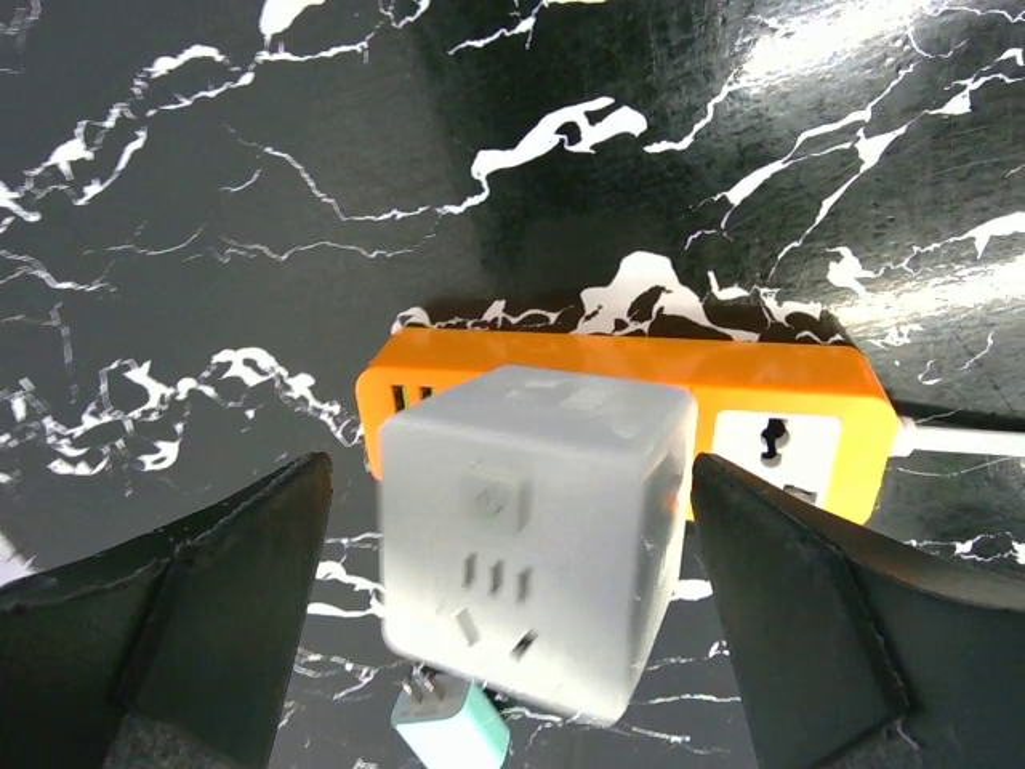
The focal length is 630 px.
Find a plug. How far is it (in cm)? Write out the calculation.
Location: (446, 720)
Edges: (391, 720), (503, 720)
Size in the image = 503 − 391 = 112 px
Real size ≈ 5.4 cm
Distance from the camera = focal length × real size ÷ size in the image = 630 × 5.4 ÷ 112 = 30.4 cm
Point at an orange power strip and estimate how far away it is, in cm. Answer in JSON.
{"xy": [817, 380], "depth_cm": 17.3}
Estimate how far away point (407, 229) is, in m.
0.202
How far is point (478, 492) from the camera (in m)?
0.126
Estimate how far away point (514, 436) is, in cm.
12.3
